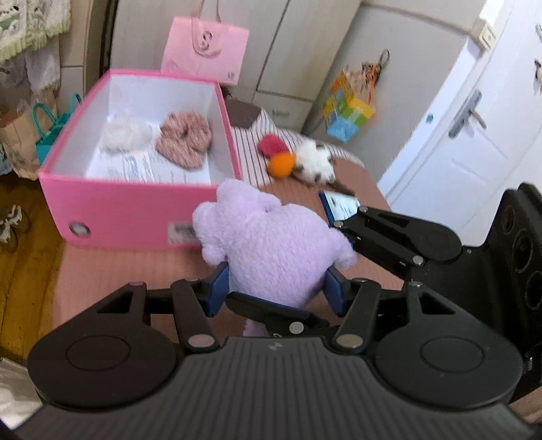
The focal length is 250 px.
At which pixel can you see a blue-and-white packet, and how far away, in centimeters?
(340, 203), 43.0 centimeters

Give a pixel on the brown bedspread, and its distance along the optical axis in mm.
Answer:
[102, 288], 213 mm

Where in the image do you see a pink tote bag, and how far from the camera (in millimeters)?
(205, 51), 795 millimeters

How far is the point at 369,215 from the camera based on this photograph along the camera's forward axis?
0.607ft

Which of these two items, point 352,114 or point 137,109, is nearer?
point 137,109

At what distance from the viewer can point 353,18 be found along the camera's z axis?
3.016 feet

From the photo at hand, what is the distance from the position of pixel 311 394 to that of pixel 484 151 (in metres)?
1.26

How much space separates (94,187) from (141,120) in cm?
29.0

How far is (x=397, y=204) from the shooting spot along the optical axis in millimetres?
983

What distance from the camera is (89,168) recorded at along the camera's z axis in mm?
298

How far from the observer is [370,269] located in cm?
37.0

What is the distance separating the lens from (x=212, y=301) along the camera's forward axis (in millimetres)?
105

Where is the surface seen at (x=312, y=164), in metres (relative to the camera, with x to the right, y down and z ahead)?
(0.067, -0.077, 0.426)

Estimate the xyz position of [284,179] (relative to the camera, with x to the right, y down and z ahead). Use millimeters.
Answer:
(20, -53, 450)

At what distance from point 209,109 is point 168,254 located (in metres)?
0.28

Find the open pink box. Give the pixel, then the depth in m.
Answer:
(136, 210), 0.209 m

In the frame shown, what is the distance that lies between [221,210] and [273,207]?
0.111ft

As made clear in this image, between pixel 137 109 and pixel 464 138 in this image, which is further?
pixel 464 138

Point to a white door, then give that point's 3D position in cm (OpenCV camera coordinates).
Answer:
(474,129), at (79.3, -31.6, 72.4)

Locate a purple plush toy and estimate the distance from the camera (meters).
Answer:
(271, 244), 0.137 meters

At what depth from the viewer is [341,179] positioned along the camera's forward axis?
52.7 cm

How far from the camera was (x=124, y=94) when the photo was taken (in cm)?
35.7

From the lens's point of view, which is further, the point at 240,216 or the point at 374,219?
the point at 374,219
